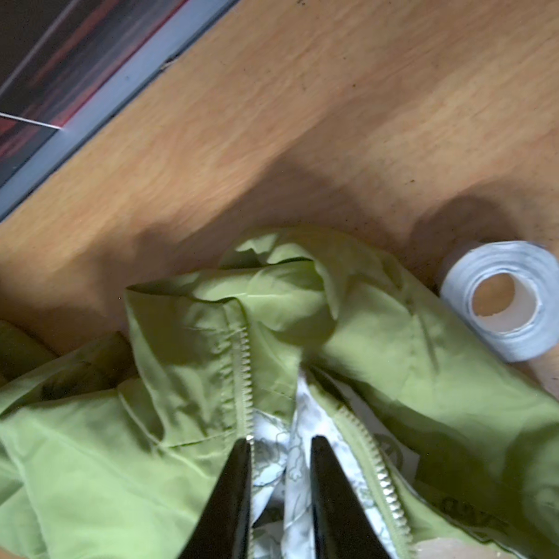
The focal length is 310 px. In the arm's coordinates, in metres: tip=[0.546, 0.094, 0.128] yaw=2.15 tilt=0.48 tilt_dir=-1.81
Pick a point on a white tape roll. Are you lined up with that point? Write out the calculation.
White tape roll: pixel (508, 299)
Spot straight below the gripper: (316, 369)
Gap right in the picture ≈ 0.093 m
Gap up in the picture ≈ 0.030 m
Picture right, in the arm's axes = (cos(yaw), sin(yaw)) = (cos(2.15), sin(2.15)) = (-0.547, 0.837)
Picture up, in the arm's axes = (-sin(yaw), cos(yaw)) = (-0.837, -0.547)
Move = gap right × picture right + gap up × picture up = 0.093 × (-0.547, 0.837) + 0.030 × (-0.837, -0.547) = (-0.076, 0.061) m
Target = tip + move = (0.546, 0.094) + (-0.076, 0.061) = (0.470, 0.155) m
Length of the move = √((-0.076)² + 0.061²) = 0.097 m
Lined up (within 0.02 m)? 0.097 ≥ 0.02, so no
